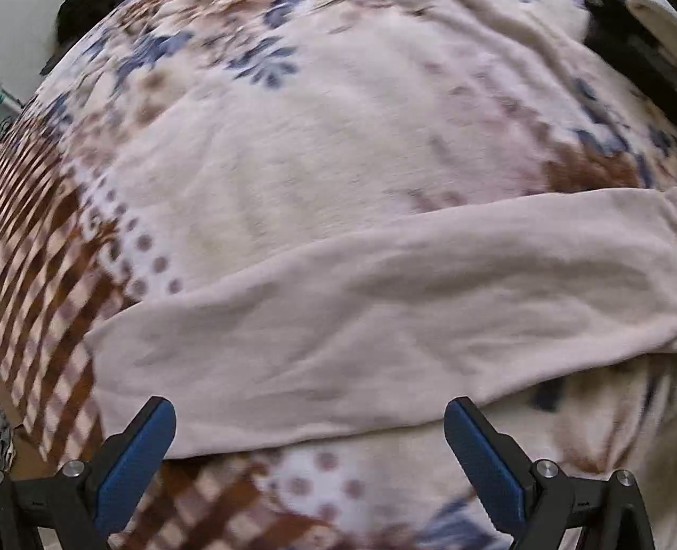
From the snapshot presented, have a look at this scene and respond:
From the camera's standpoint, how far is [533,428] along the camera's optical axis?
123 mm

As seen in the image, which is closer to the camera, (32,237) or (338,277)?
(338,277)

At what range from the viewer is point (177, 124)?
0.631 feet

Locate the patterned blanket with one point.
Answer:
(284, 154)

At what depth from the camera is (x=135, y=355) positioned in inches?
5.81

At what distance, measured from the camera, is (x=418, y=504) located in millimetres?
120

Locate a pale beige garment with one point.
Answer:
[391, 309]

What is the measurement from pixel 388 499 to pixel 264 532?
6.6cm

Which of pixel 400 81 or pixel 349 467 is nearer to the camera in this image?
pixel 349 467

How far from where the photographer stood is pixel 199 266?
16.1 cm

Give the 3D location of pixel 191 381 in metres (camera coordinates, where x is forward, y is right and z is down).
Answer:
(0.142, -0.071, 0.052)

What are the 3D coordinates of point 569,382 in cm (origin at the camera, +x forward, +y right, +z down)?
(12.6, 11.6, 5.0)

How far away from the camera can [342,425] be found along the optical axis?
133 millimetres

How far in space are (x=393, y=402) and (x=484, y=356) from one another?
0.045 m

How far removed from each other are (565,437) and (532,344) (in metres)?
0.056

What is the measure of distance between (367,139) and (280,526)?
20.9 cm

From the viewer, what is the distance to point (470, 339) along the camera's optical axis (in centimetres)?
13.3

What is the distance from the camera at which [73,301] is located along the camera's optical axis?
0.549 feet
